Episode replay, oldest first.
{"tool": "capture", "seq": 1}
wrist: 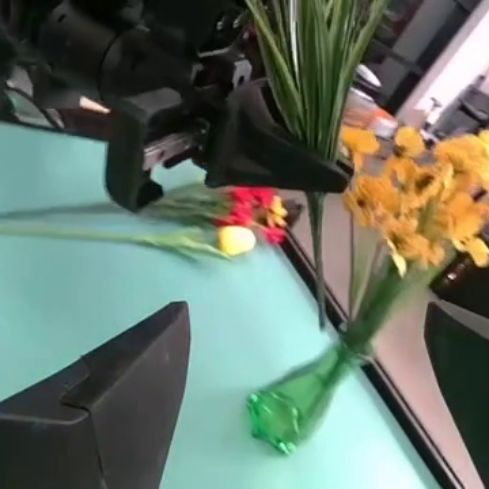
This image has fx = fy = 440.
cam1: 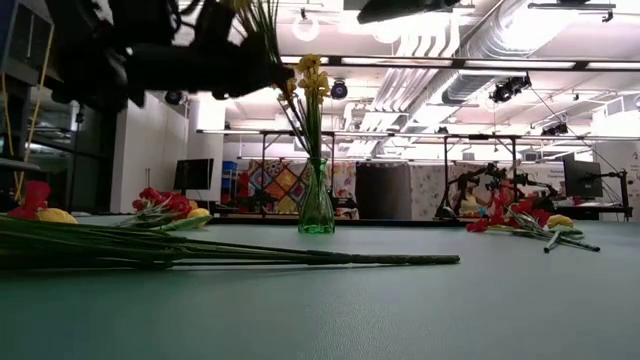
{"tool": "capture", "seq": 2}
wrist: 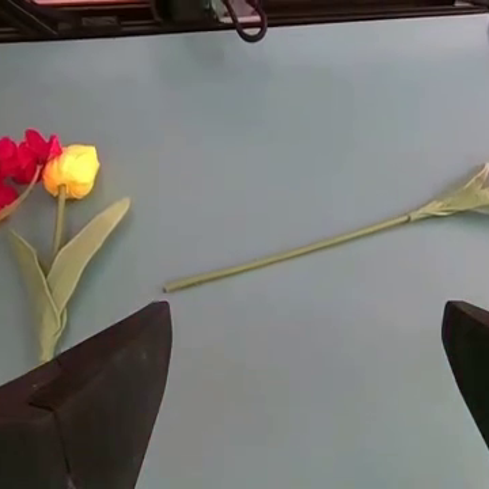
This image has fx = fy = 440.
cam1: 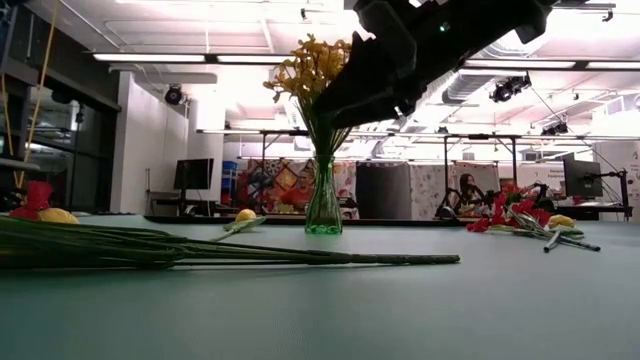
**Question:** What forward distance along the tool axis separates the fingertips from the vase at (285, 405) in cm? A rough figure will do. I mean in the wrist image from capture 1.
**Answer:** 20 centimetres

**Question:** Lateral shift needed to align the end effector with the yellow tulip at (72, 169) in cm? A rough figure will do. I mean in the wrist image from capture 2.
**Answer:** left 15 centimetres

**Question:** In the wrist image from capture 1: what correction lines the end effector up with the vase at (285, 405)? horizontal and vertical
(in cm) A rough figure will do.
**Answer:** left 0 centimetres, then down 20 centimetres

